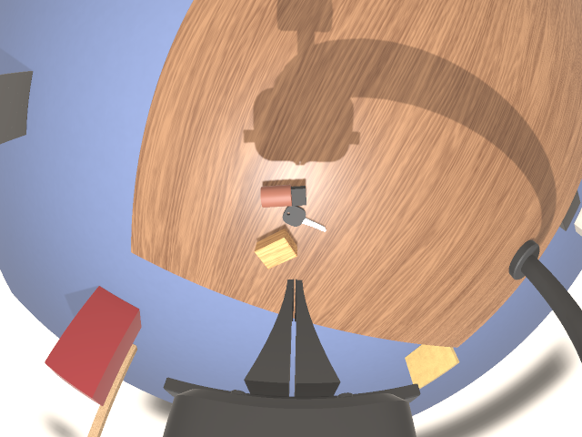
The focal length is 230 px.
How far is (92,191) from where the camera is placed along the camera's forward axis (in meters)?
0.917

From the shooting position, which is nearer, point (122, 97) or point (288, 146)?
point (288, 146)

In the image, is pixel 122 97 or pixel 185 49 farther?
pixel 122 97

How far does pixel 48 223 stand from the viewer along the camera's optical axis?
1.030 metres

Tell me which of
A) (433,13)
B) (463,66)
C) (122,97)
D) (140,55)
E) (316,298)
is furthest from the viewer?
(122,97)

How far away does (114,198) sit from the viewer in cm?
93.4

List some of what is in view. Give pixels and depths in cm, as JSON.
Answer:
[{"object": "plug", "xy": [283, 196], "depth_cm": 23.0}, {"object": "block", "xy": [276, 248], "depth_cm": 25.7}, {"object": "key", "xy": [299, 218], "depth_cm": 25.9}]

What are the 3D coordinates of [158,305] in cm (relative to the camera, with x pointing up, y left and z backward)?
(-59.0, 89.9, -128.9)

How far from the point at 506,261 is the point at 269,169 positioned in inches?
18.49

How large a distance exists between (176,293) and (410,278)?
1316 millimetres

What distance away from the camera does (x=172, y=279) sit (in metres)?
1.161

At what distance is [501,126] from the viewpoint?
7.63 inches

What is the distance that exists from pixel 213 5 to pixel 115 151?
1.011 metres

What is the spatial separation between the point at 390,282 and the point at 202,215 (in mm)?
280

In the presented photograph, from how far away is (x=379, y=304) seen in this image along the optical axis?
33.1 centimetres

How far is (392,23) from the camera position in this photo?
15.8cm

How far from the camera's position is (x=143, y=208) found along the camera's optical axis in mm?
261

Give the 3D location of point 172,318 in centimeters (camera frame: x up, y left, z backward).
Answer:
(-69.9, 83.3, -134.3)
